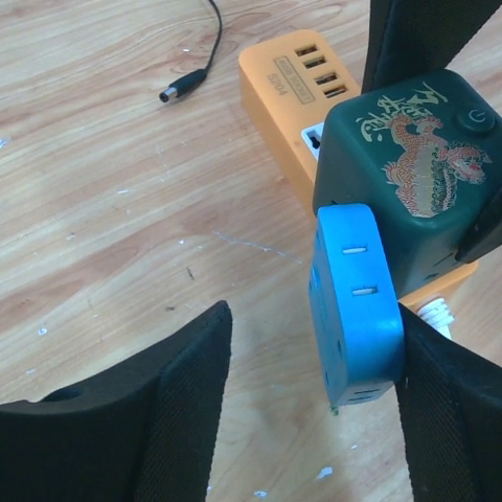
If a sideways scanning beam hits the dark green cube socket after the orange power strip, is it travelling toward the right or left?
right
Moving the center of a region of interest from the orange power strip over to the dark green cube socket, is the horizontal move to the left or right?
right
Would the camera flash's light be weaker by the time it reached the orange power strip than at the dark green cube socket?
yes
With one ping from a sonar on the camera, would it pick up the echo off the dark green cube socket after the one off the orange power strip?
no
